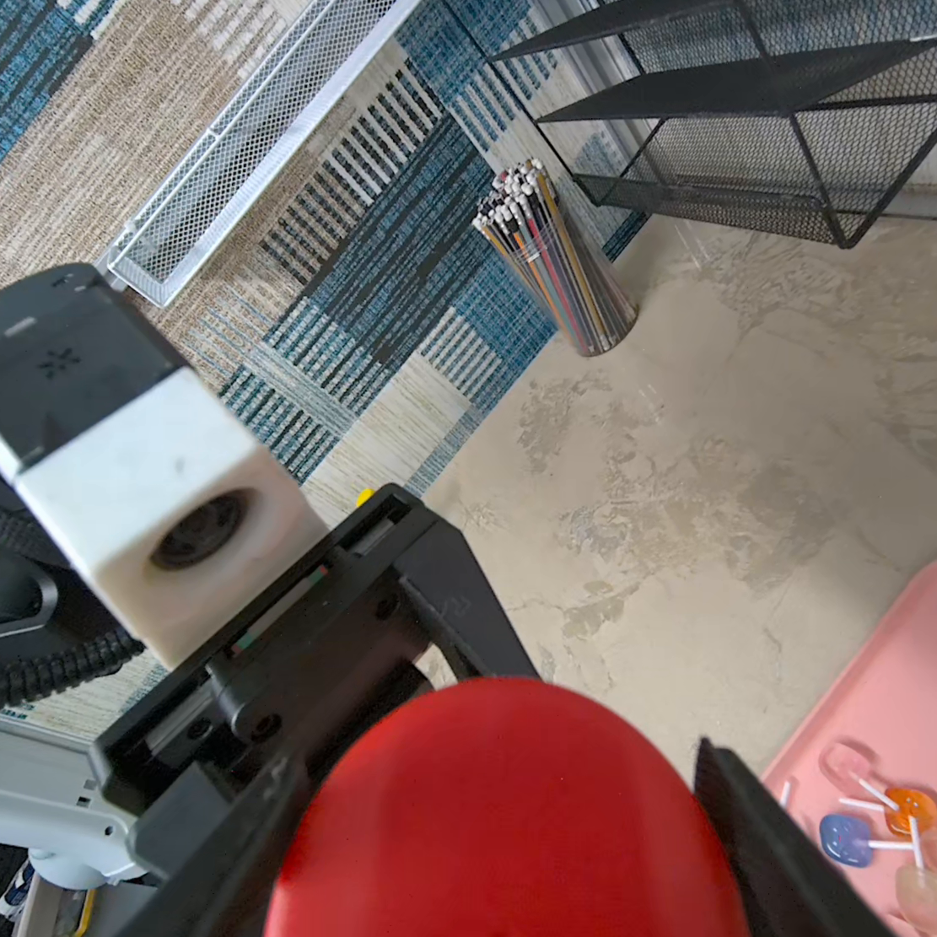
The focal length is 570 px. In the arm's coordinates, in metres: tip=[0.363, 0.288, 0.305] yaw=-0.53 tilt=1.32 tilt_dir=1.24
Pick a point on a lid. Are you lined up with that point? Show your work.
Lid: at (511, 862)
Spot straight below the gripper: (508, 791)
Offset right in the image ≈ 0.007 m
Offset up in the image ≈ -0.012 m
Image right, in the arm's axes = (cos(yaw), sin(yaw)) = (cos(-0.53), sin(-0.53)) = (0.863, -0.506)
Image up, in the arm's axes = (-sin(yaw), cos(yaw)) = (0.506, 0.863)
Move = offset right × image right + offset up × image up = 0.007 × (0.863, -0.506) + (-0.012) × (0.506, 0.863) = (0.000, -0.014) m
New position = tip + move = (0.363, 0.288) + (0.000, -0.014) = (0.363, 0.274) m
Length of the move = √(0.000² + (-0.014)²) = 0.014 m
Lined up (within 0.02 m)? 0.014 < 0.02, so yes
